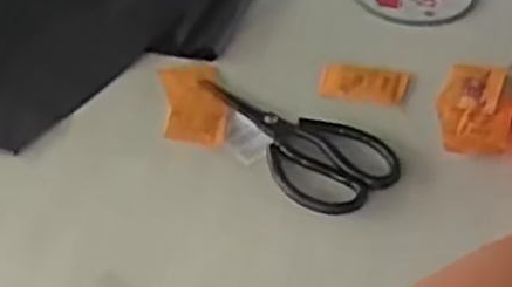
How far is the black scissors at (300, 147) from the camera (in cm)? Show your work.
Edges: (204, 86), (389, 146)
True size across the view ~ 17.8 cm
Size in pixels = sqrt((389 - 204)**2 + (146 - 86)**2) = 194 px
Focal length ~ 860 px
Distance from the camera = focal length * true size / size in pixels = 860 * 17.8 / 194 = 78.9 cm
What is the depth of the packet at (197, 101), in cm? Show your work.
Edges: (197, 62), (198, 145)
True size across the view ~ 7.9 cm
Size in pixels = sqrt((198 - 197)**2 + (145 - 62)**2) = 83 px
Distance from the camera = focal length * true size / size in pixels = 860 * 7.9 / 83 = 81.9 cm
